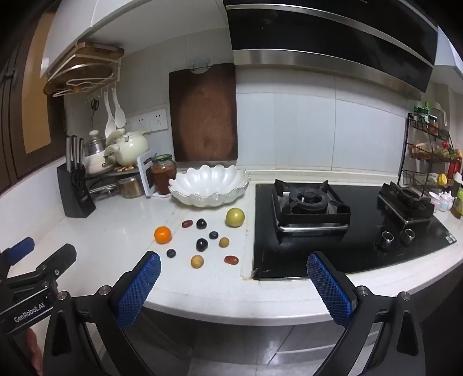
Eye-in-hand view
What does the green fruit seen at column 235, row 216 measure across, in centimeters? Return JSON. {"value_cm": 4.6}
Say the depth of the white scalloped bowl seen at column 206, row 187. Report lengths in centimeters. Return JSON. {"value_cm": 68.9}
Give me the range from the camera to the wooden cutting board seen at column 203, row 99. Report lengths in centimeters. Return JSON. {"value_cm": 59.3}
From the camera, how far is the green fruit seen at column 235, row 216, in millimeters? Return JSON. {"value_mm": 445}
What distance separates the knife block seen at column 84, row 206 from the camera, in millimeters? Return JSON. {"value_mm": 527}
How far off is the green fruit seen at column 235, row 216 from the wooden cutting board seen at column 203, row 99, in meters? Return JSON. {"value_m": 0.457}
